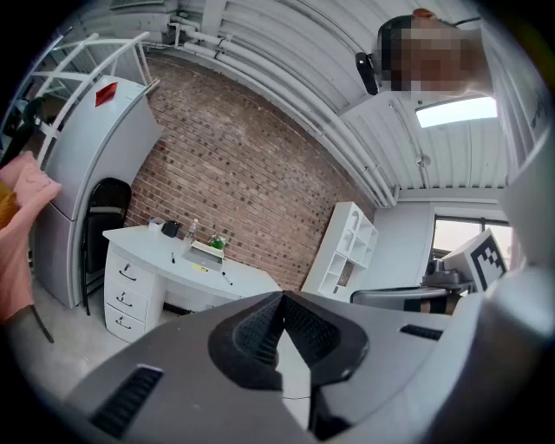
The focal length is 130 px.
Query: What's the range from the camera to the desk at pixel x=165, y=259? Answer in metres. Number only.
Result: 0.56
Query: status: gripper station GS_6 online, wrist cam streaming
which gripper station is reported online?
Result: GS_6
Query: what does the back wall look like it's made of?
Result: Brick
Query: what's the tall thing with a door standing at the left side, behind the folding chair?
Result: It looks like a grey refrigerator.
Query: Work out which of the point at pixel x=206, y=254 and point x=188, y=192 is closer to the camera.
Result: point at pixel x=206, y=254
Query: Point x=290, y=124 — depth? Answer in metres. Number only.
Result: 1.41
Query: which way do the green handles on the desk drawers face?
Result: The drawer handles are black, not green, and they face out from the front of the drawers.
